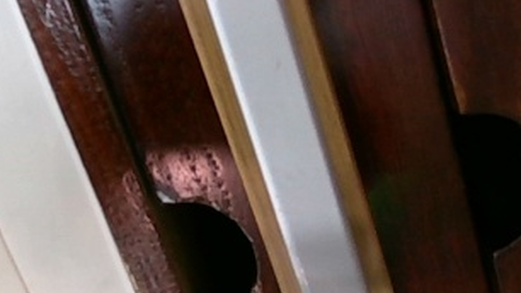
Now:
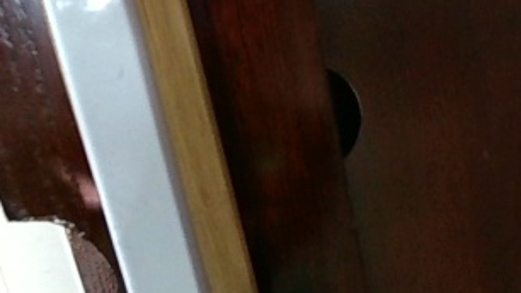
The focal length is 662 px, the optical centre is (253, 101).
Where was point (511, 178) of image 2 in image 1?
out of view
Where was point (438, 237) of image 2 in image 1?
out of view
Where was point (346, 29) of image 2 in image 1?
out of view
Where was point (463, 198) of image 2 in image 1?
out of view
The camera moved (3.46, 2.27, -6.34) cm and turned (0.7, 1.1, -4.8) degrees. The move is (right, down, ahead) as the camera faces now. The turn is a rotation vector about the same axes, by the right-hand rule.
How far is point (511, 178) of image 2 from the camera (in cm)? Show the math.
Match in image 1: out of view, so can't triangulate
Depth by eye ≈ 24.8 cm
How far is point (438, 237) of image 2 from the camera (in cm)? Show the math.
Match in image 1: out of view, so can't triangulate
Depth by eye ≈ 25.3 cm
